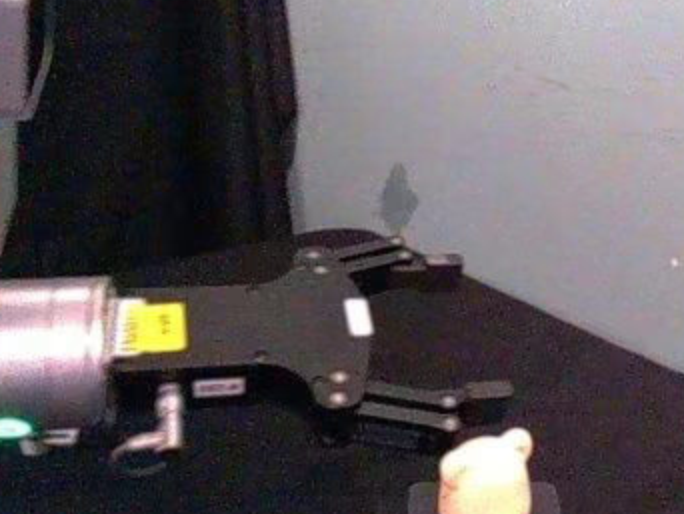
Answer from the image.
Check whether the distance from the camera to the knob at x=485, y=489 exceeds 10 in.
no
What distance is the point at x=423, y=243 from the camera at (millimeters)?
779 mm
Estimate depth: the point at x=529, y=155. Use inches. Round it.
24 in
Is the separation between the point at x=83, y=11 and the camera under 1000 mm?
yes
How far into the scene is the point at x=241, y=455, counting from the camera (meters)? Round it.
0.47 m
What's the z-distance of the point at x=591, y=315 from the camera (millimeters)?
596 mm
